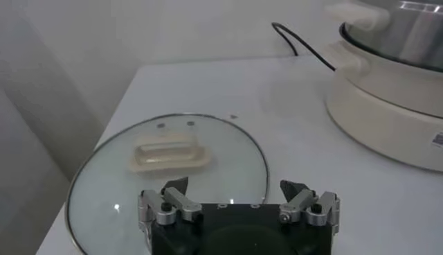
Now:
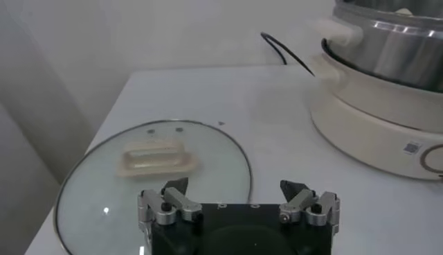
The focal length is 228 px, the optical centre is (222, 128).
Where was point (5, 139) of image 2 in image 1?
[15, 136]
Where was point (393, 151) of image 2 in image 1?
[419, 143]
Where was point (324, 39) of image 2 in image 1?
[342, 26]
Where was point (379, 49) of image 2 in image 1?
[407, 32]
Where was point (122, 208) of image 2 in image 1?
[135, 205]
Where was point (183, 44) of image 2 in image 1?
[191, 37]
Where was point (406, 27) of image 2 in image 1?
[438, 6]
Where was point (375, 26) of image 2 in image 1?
[402, 7]
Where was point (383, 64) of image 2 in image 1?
[410, 48]
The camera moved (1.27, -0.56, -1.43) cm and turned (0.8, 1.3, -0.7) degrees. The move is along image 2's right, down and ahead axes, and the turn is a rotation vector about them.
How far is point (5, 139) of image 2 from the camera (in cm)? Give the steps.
In image 1: (15, 136)
Lens distortion: small
Corrected for the turn = (15, 136) rotated by (-0.8, -1.3, 0.7) degrees = (5, 137)
Parallax in y = 137 - 139 = -2 px, too small to triangulate
Depth ≈ 57.3 cm
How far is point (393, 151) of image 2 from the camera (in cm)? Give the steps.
In image 1: (419, 143)
Lens distortion: small
Corrected for the turn = (419, 143) rotated by (-0.8, -1.3, 0.7) degrees = (410, 148)
Parallax in x = 410 - 393 = 17 px
Pixels from centre = 410 - 222 = 188 px
Depth = (focal length · move right - pixels from centre · move ahead) / parallax = (228 · 1.27 - 188 · (-1.43)) / 17 = (289.56 - (-268.84)) / 17 = 558.4 / 17 = 32.8 cm
